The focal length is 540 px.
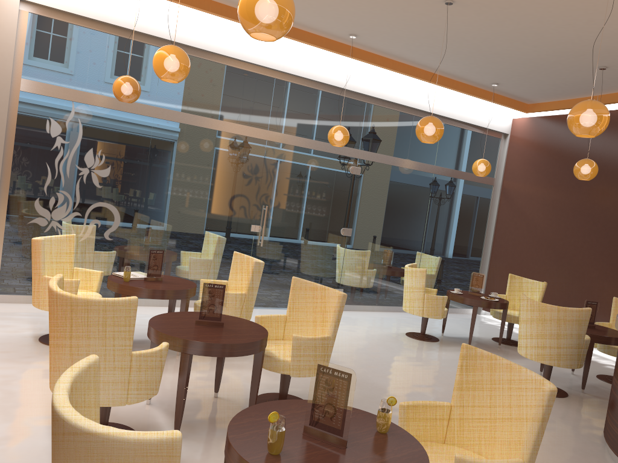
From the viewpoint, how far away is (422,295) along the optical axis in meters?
7.32

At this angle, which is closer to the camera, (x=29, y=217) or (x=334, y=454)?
(x=334, y=454)

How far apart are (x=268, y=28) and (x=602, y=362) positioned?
7307 mm

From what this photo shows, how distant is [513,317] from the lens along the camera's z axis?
25.8 feet

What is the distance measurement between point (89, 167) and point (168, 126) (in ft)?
3.76

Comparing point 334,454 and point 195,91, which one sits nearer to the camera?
point 334,454

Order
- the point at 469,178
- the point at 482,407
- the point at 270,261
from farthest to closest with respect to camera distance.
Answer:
the point at 469,178 > the point at 270,261 > the point at 482,407

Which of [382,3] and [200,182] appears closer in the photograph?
[382,3]

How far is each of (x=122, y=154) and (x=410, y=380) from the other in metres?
4.44

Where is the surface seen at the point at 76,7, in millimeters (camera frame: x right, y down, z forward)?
(-2736, -2637, 6294)

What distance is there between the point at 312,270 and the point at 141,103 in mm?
3522

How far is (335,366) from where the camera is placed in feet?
7.52

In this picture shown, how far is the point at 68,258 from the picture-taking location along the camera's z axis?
5.53 meters

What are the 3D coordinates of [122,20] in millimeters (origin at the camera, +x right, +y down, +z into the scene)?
(-2288, -2584, 6557)

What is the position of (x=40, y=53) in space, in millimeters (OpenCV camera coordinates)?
(-3129, -2073, 6243)

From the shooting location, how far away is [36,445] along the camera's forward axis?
323 cm

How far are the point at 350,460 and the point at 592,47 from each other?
619cm

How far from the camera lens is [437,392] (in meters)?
5.31

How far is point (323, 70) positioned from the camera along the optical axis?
26.3 feet

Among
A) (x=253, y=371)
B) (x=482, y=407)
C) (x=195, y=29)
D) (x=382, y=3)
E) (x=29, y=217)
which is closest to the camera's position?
(x=482, y=407)

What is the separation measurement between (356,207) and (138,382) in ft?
19.5

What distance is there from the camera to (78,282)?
4.97 metres

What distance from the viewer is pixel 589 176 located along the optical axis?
704 cm
